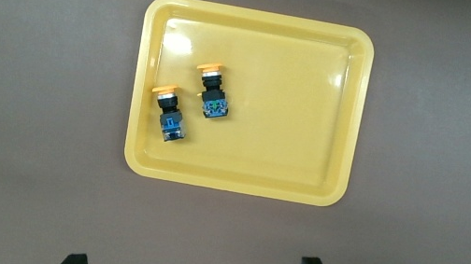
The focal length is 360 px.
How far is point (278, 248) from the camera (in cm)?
57.0
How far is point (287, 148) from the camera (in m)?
0.558
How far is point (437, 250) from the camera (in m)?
0.567
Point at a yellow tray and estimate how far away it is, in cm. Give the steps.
Location: (295, 73)
Edges: (134, 82), (360, 120)
Size in the image = √((360 − 134)² + (120 − 82)²) = 229 px
Real size ≈ 33.6 cm
Depth = focal length × real size ÷ size in the image = 360 × 33.6 ÷ 229 = 52.8 cm
